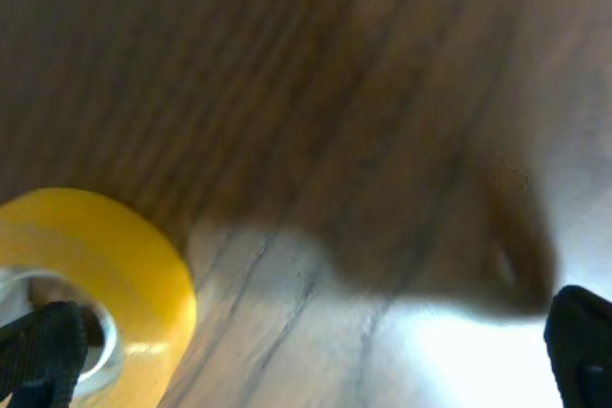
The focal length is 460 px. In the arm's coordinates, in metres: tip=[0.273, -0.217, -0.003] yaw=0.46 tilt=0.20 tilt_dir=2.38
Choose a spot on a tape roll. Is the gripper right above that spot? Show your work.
Tape roll: at (63, 235)
Where the gripper would land: (302, 313)
Offset right in the picture ≈ -0.044 m
Offset up in the picture ≈ 0.024 m
Picture right, in the arm's axes = (cos(yaw), sin(yaw)) = (cos(0.46), sin(0.46)) = (0.896, 0.444)
Picture up, in the arm's axes = (-sin(yaw), cos(yaw)) = (-0.444, 0.896)
Move = offset right × picture right + offset up × picture up = -0.044 × (0.896, 0.444) + 0.024 × (-0.444, 0.896) = (-0.050, 0.002) m
Goal = tip + move = (0.273, -0.217) + (-0.050, 0.002) = (0.223, -0.215) m
Length of the move = √((-0.050)² + 0.002²) = 0.050 m
Lined up (within 0.02 m)? 0.050 ≥ 0.02, so no
